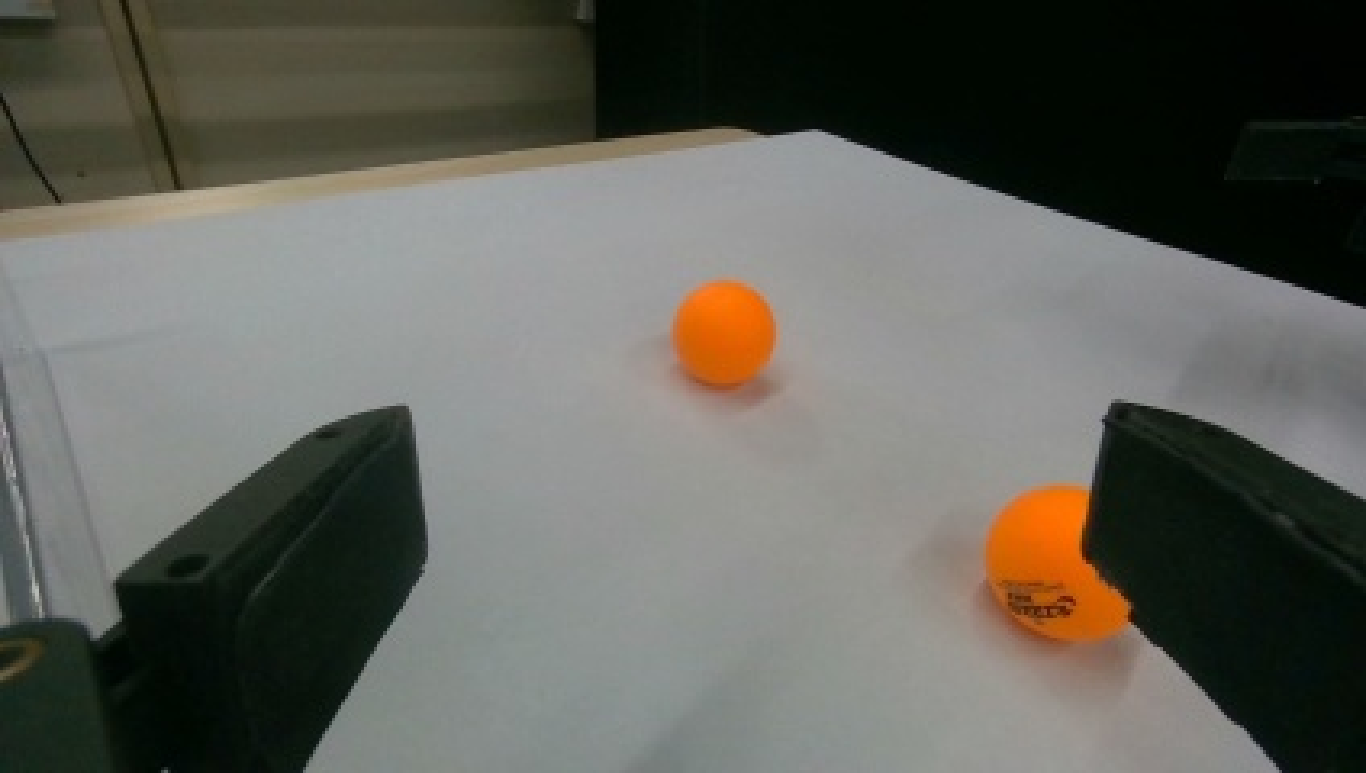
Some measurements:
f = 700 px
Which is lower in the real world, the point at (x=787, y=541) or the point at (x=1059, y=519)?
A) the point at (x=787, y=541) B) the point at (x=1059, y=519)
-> A)
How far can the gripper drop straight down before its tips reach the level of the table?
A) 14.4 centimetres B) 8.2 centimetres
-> B)
